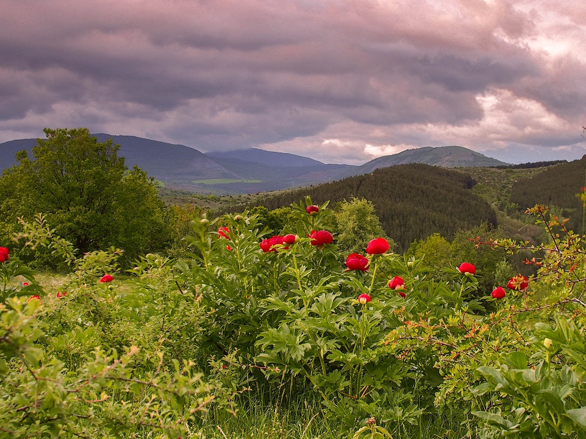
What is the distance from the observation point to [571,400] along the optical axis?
1.83 meters

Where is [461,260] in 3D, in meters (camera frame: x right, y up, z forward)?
(16.63, -4.09, 37.76)

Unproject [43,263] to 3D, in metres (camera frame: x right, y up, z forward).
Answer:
(-15.78, -2.80, 25.31)

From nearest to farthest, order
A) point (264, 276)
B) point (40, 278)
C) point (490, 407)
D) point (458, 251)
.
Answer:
point (490, 407)
point (264, 276)
point (40, 278)
point (458, 251)

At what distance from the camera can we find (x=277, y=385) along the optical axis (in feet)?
11.2

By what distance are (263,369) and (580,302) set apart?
6.99ft

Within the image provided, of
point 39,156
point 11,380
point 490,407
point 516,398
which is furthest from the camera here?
point 39,156

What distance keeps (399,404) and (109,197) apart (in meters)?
28.6

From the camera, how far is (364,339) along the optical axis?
2630mm

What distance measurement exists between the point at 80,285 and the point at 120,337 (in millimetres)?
678

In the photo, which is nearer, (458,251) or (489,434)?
(489,434)

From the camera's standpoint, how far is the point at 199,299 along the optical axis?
3.12m

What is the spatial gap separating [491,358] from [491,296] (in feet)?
3.55

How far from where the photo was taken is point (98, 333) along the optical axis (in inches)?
126

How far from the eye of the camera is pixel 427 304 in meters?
3.18

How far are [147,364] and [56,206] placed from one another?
2754cm

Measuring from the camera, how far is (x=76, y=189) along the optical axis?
88.1 ft

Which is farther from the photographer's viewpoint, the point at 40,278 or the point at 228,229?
the point at 40,278

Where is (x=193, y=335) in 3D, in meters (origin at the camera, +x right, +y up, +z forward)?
(-0.85, -0.99, 3.38)

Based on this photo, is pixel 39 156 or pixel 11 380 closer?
pixel 11 380

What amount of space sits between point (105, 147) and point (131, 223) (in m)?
6.48

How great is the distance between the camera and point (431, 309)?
3208 millimetres

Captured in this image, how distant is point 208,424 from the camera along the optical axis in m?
2.77
